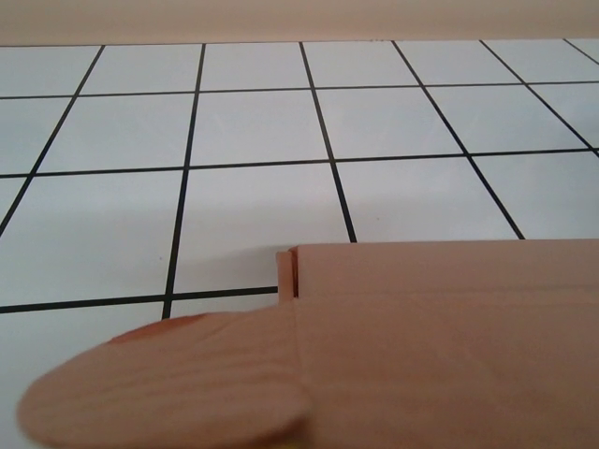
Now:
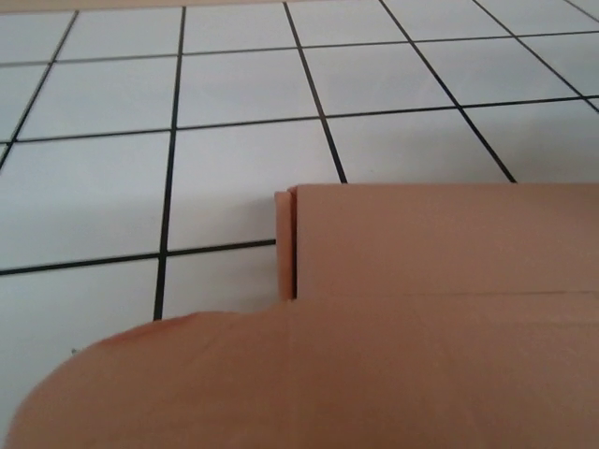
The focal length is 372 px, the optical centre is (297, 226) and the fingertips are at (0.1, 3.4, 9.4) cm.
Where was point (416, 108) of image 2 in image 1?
[424, 155]
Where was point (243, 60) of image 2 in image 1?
[258, 99]
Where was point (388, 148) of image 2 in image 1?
[396, 194]
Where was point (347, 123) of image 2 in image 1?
[356, 167]
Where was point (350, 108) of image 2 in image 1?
[359, 153]
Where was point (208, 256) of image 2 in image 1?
[212, 301]
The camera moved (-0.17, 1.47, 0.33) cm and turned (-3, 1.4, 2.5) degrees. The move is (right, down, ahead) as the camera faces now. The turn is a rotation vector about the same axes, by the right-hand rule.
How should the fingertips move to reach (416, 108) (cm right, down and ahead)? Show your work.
Match in image 1: (424, 155)
Lens distortion: small
With the camera's turn undone = (424, 155) rotated by (3, -1.4, -2.5) degrees = (412, 130)
Shift in y = 130 − 108 = 22 px
Pixels from centre = 130 − 226 = -96 px
Depth = (focal length × move down − pixels from centre × move ahead) ÷ shift = (372 × 1.47 − (-96) × 0.33) ÷ 22 = (546.84 − (-31.68)) ÷ 22 = 578.52 ÷ 22 = 26.3 cm
Right of the camera = (x − centre x) × depth ÷ focal length = (416 − 297) × 26.3 ÷ 372 = 8.4 cm
Down from the camera = (y − centre y) × depth ÷ focal length = (108 − 226) × 26.3 ÷ 372 = -8.3 cm
Offset = (right, down, depth) − fingertips = (8.4, -8.3, 26.3) − (0.1, 3.4, 9.4) = (8.3, -11.7, 16.9) cm
Is that point where the fingertips would close? no
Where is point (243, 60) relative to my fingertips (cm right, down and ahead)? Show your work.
Match in image 1: (258, 99)
Lens distortion: small, but the shift is too small to rely on once the turn is undone
Estimated depth ≈ 29.9 cm
Right of the camera ≈ -4.4 cm
Down from the camera ≈ -13.5 cm
Offset = (right, down, depth) − fingertips = (-4.4, -13.5, 29.9) − (0.1, 3.4, 9.4) = (-4.5, -16.9, 20.5) cm
Is that point where the fingertips would close? no
